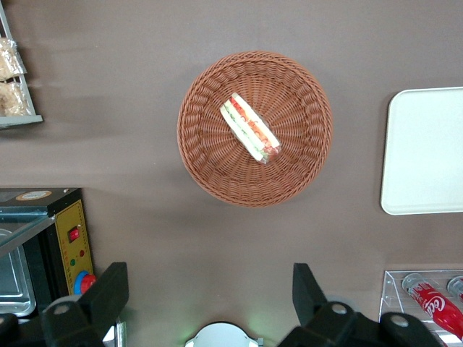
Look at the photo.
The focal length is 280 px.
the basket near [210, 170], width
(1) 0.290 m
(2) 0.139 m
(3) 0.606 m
(1) 0.290 m
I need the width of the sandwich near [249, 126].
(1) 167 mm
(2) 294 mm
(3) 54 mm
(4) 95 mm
(3) 54 mm
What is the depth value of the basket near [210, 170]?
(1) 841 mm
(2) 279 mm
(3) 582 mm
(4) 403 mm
(3) 582 mm
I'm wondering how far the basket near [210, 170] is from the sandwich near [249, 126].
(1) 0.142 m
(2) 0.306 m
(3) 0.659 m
(1) 0.142 m
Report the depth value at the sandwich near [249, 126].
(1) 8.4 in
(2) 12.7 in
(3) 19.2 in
(3) 19.2 in
